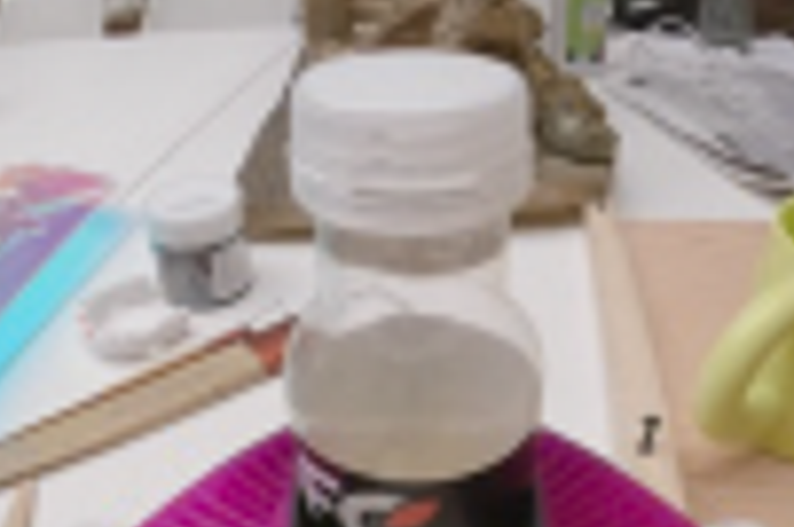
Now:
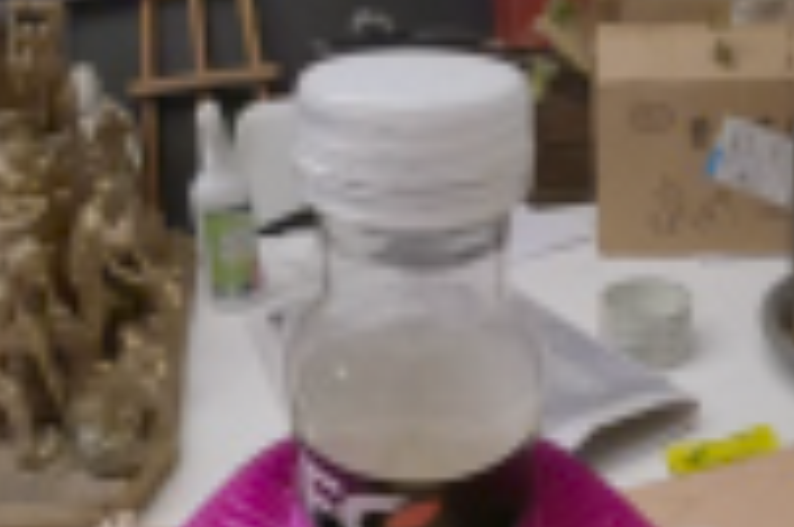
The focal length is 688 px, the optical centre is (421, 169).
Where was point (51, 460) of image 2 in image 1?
hidden
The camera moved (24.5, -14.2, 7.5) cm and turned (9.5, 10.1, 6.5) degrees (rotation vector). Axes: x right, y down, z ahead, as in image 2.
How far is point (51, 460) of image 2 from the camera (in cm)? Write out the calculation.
In image 1: hidden, so can't triangulate
Depth ≈ 40.0 cm
